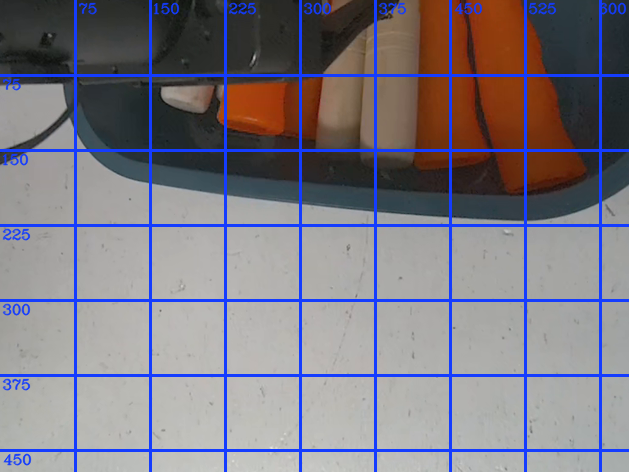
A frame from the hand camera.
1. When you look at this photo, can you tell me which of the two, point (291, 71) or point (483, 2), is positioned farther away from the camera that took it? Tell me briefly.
Point (483, 2), I'd say.
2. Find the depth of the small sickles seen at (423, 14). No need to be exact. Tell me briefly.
26 centimeters, roughly.
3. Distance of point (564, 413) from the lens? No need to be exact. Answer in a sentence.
I'd say 27 centimeters.
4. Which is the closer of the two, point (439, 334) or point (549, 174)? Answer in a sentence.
Point (549, 174) sits closer.
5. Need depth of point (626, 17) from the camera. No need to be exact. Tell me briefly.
25 centimeters, roughly.
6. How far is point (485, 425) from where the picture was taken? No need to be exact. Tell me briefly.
27 centimeters from the camera.
